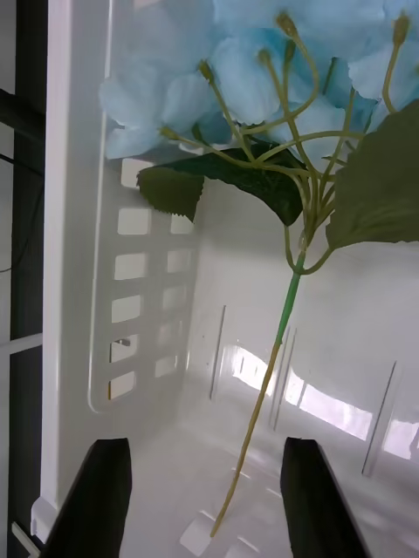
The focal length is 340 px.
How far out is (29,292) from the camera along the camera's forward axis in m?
1.504

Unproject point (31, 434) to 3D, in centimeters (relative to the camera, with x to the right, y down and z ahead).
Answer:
(-97.3, 86.3, 187.8)

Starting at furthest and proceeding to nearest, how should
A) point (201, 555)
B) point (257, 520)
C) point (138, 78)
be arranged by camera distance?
point (257, 520) → point (201, 555) → point (138, 78)

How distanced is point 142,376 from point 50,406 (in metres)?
0.060

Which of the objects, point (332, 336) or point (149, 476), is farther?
point (149, 476)

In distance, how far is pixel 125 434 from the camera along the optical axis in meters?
0.228

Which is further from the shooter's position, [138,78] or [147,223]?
[147,223]

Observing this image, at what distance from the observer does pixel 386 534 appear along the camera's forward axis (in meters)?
0.192

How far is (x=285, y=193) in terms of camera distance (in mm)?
154

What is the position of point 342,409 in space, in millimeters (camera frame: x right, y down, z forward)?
(80, 77, 201)

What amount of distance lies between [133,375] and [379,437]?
0.150 meters

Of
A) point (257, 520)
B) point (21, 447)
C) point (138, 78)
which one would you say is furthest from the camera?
point (21, 447)

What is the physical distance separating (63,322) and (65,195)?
6.3 cm

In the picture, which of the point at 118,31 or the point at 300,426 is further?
the point at 300,426

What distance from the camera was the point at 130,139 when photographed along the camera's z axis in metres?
0.153

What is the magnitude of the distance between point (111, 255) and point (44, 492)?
0.483ft

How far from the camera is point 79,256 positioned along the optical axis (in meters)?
0.169

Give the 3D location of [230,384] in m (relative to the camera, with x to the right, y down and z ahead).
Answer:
(0.017, 0.075, 0.243)

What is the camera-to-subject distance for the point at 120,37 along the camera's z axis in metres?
0.148

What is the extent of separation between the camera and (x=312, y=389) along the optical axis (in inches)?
8.26

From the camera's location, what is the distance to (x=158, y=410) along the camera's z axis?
0.251m

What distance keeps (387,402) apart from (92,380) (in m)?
0.165

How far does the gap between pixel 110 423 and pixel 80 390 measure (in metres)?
0.039
